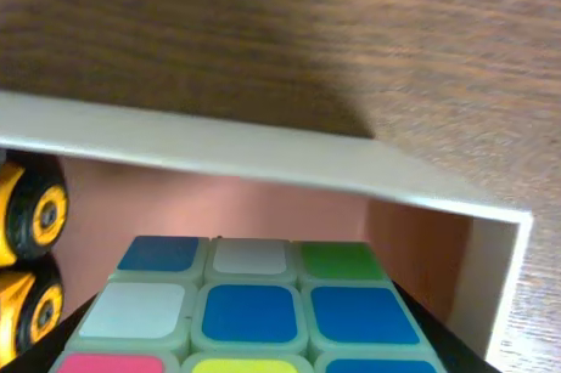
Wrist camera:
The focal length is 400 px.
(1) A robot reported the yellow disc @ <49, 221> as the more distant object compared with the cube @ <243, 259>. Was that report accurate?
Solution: Yes.
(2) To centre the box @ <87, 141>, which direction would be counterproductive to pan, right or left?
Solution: Right.
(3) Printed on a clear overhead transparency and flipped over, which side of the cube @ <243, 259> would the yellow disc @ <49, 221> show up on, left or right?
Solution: Right.
